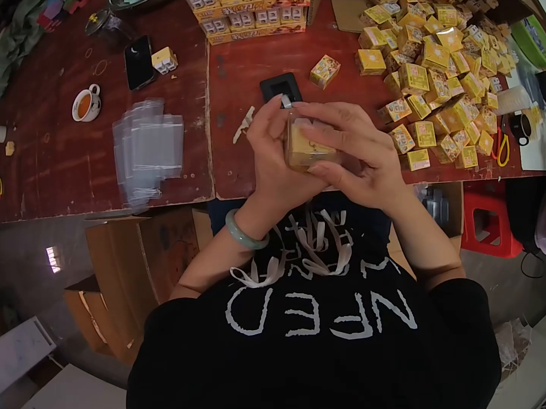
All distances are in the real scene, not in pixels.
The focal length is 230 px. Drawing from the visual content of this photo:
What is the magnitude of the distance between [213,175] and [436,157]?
459mm

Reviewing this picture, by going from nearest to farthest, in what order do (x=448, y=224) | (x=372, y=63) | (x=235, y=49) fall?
(x=372, y=63), (x=235, y=49), (x=448, y=224)

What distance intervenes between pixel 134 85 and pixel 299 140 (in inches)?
16.44

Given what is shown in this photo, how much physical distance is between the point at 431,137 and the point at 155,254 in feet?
2.442

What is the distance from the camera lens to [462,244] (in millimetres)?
880

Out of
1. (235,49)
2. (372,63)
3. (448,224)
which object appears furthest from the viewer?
(448,224)

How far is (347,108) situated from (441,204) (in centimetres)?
95.9

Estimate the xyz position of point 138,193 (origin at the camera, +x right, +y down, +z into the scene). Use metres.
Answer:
(-0.270, -0.021, 0.414)

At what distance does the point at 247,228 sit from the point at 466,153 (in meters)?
0.469

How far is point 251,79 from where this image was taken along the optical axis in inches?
16.00

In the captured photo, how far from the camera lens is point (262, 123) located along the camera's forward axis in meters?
0.203

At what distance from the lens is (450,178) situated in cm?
39.9

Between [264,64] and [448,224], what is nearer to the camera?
[264,64]

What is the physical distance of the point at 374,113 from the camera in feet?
1.316

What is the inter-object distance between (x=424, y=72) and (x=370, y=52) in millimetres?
112

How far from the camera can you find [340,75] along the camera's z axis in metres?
0.400

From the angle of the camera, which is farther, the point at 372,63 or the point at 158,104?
the point at 158,104

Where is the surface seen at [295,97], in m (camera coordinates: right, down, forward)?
(0.037, -0.174, 0.350)

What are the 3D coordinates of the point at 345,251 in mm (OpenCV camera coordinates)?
(95, 61, 289)

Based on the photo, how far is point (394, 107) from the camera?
0.349 meters

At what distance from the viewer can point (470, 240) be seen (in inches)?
32.60

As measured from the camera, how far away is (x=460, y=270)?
260 mm
